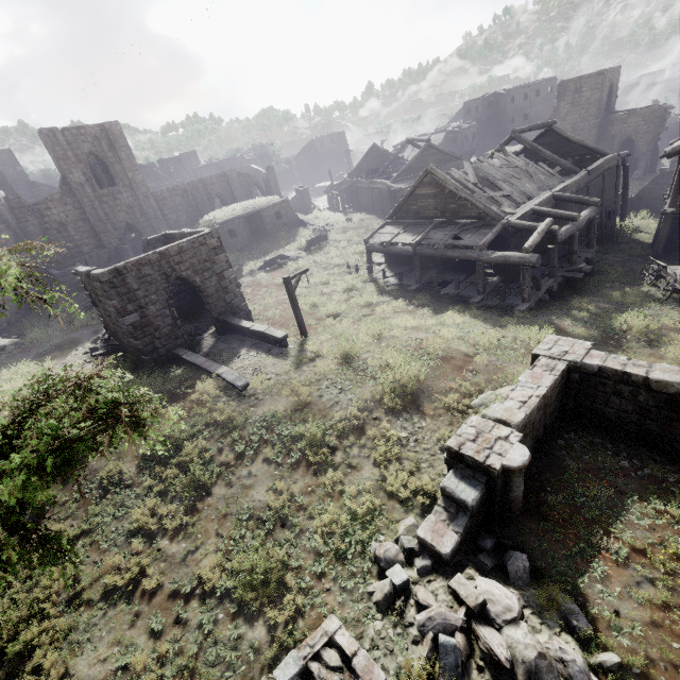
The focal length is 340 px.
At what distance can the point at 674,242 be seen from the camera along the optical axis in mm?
22016

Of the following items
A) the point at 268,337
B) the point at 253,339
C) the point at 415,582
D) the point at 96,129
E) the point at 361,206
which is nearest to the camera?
the point at 415,582

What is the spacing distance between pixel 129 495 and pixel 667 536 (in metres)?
13.9

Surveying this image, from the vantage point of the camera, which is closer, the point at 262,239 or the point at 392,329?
the point at 392,329

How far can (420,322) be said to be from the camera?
55.8 ft

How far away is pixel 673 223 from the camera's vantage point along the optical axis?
71.1ft

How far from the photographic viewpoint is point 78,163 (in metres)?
28.8

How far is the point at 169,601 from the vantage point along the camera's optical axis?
7621mm

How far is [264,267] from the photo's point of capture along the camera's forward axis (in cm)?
2833

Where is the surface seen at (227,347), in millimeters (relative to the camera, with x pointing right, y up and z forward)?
(-5749, -409, 17438)

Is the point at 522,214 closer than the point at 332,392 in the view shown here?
No

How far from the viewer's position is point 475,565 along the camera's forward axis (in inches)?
281

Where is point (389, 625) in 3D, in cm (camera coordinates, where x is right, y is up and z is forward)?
(97, -561, 669)

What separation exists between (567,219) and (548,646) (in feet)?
61.1

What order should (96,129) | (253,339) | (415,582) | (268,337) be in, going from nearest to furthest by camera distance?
(415,582) → (268,337) → (253,339) → (96,129)

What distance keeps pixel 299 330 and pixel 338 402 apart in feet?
23.3

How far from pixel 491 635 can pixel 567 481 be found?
4751 mm

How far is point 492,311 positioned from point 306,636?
15508 mm

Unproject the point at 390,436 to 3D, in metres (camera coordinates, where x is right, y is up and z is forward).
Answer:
(1.64, -3.12, 11.05)

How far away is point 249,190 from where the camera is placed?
40531mm

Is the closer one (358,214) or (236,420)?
(236,420)

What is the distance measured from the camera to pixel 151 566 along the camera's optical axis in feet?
27.2

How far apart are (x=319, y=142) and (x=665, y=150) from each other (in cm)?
6664
